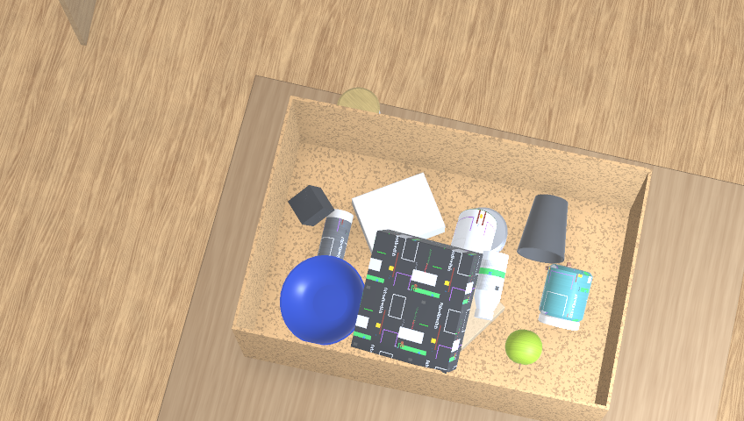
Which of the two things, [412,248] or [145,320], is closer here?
[412,248]

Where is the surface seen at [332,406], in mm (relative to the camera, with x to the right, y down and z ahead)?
(-66, 330, 2700)

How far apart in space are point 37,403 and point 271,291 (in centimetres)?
112.3

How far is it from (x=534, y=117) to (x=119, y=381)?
116.0 centimetres

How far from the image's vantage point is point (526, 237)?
106.60 inches

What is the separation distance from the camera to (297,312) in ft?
8.87

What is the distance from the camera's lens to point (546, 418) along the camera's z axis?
104.66 inches

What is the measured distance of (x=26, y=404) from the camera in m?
3.66

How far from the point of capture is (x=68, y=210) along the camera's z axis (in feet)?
12.44

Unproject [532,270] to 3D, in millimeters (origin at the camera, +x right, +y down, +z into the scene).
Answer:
(276, 104, 2759)

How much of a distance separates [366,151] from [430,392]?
1.449ft

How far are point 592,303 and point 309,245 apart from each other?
1.632 ft

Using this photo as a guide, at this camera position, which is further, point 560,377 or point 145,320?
point 145,320

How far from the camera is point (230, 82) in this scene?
3.88m

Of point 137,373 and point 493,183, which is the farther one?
point 137,373

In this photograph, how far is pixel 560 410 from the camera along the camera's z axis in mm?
2565

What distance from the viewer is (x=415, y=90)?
12.679 ft
